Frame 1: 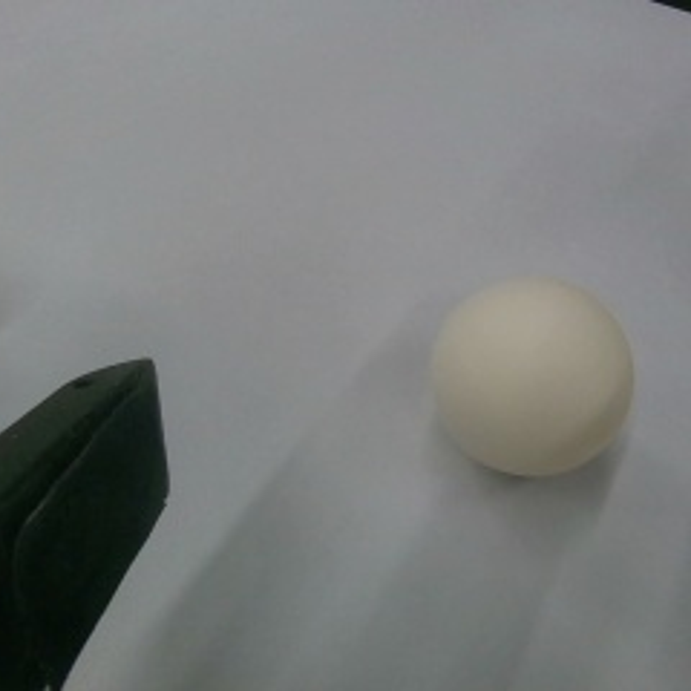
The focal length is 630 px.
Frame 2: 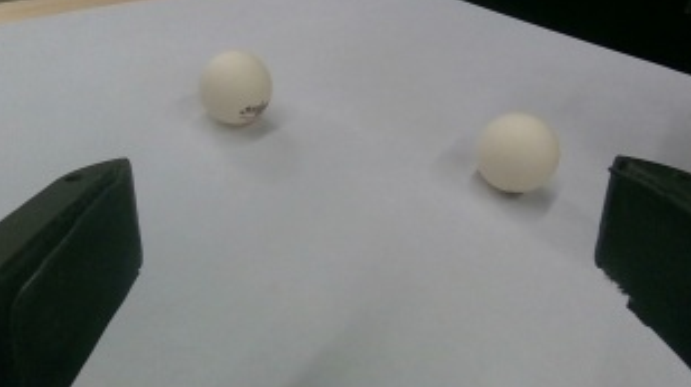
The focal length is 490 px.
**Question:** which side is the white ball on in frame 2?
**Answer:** Left

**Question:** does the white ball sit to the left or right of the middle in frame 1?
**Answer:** Right

